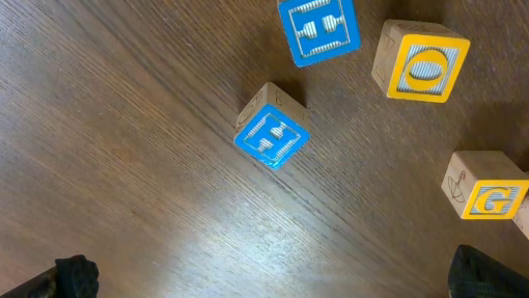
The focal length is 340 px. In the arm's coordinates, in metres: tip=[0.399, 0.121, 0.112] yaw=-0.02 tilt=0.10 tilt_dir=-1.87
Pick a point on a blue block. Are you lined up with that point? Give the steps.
Blue block: at (273, 136)
Where the gripper would land: (267, 126)
Gap right in the image ~ 0.003 m
Gap up in the image ~ -0.007 m
Image right, in the arm's axes = (cos(yaw), sin(yaw)) = (cos(-0.02), sin(-0.02)) = (1.000, -0.020)
Image up, in the arm's axes = (-sin(yaw), cos(yaw)) = (0.020, 1.000)
Move = gap right * image right + gap up * image up = 0.003 * (1.000, -0.020) + (-0.007) * (0.020, 1.000) = (0.003, -0.007) m
Target = tip + move = (0.399, 0.121) + (0.003, -0.007) = (0.402, 0.114) m
Distance to move = sqrt(0.003**2 + (-0.007)**2) = 0.008 m
Lined up (within 0.02 m)? 0.008 < 0.02, so yes
